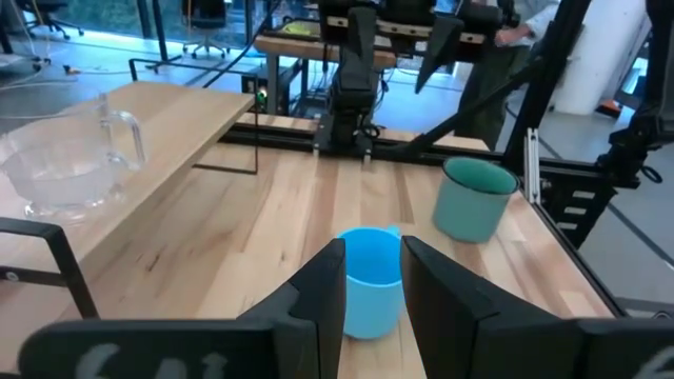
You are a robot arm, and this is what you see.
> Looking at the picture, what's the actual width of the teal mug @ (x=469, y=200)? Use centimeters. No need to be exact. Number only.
9
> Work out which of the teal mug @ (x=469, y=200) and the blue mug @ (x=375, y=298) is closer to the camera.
blue mug
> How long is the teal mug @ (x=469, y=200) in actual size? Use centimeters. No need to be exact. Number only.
13
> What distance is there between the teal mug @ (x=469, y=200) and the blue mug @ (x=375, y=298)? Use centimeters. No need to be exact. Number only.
24
